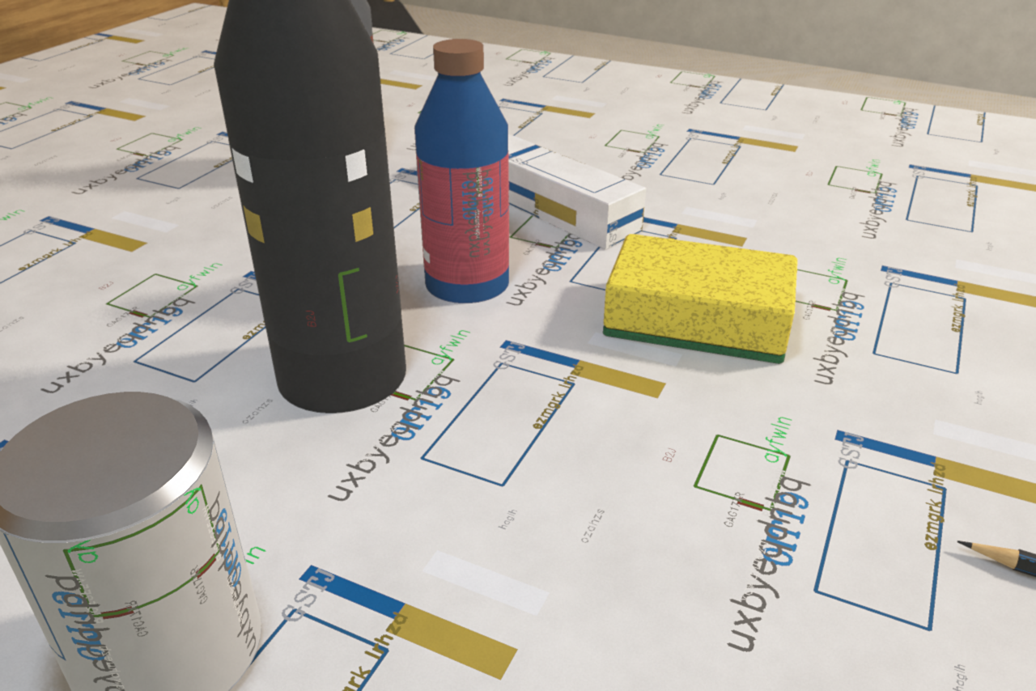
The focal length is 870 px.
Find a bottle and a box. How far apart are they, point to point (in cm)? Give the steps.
Bottle: pixel (463, 179), depth ≈ 53.1 cm
Box: pixel (573, 194), depth ≈ 64.5 cm
Offset across the image ≈ 7.5 cm
Depth offset = 64.5 − 53.1 = 11.4 cm
Total distance = √(offset across the image² + depth offset²) = √(7.5² + 11.4²) = 13.6 cm
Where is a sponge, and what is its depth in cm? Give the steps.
Pixel: (702, 298)
Edge pixels: (607, 281), (794, 310)
Apparent span = √((794 − 607)² + (310 − 281)²) = 189 px
Actual span ≈ 11.1 cm
Depth = focal length × actual span ÷ apparent span = 870 × 11.1 ÷ 189 = 51.1 cm
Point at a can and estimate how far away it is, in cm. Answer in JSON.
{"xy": [129, 545], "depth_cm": 27.8}
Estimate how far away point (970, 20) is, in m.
2.887
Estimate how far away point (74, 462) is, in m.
0.292
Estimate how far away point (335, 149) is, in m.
0.404
